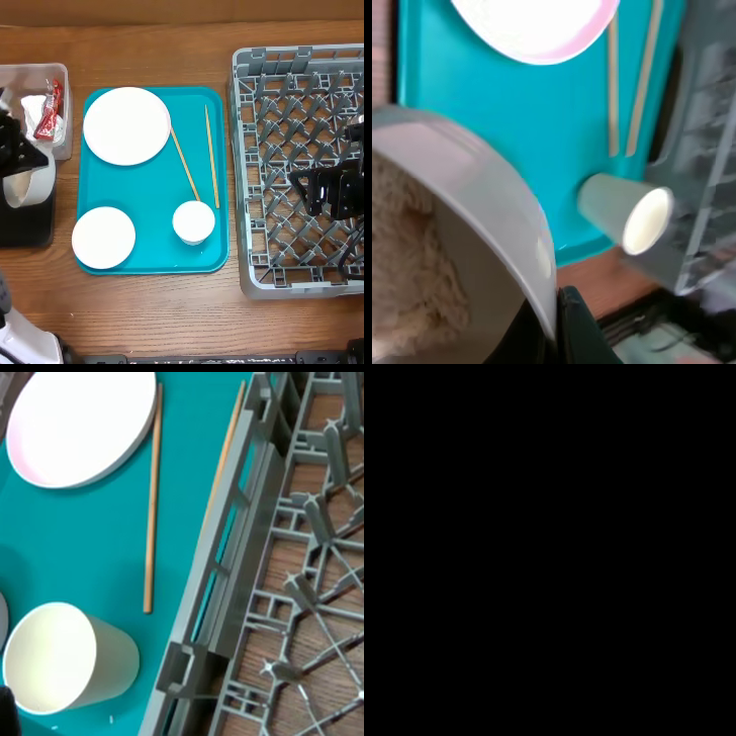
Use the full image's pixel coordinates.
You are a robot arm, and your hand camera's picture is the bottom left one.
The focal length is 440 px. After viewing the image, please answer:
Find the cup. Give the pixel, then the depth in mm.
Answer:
[68, 660], 311 mm

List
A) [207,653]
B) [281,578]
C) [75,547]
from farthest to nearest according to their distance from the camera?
[75,547], [281,578], [207,653]

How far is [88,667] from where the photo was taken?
303 mm

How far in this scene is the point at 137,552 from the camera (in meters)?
0.41

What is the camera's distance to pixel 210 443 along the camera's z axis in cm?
42.0

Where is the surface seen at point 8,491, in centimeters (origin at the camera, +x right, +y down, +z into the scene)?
(-19.3, -7.0, 51.3)

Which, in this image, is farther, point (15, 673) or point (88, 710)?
point (88, 710)

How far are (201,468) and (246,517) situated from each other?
4.63 inches

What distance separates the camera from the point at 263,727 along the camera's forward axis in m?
0.30

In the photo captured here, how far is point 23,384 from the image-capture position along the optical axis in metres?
0.55

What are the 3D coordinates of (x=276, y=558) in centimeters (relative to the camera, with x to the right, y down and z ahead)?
(7.7, 0.3, 34.8)

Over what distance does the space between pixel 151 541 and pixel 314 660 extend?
7.06 inches

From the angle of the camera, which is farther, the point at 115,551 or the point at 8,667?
the point at 115,551

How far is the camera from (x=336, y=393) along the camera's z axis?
369 mm

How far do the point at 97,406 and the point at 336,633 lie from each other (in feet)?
1.16

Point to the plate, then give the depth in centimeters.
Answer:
[77,411], 50.4 centimeters

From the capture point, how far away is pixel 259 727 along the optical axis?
0.31m

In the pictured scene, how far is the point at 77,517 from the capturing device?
458 millimetres

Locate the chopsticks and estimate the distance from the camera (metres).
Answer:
(151,498), 0.419 metres

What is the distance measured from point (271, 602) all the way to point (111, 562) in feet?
0.54
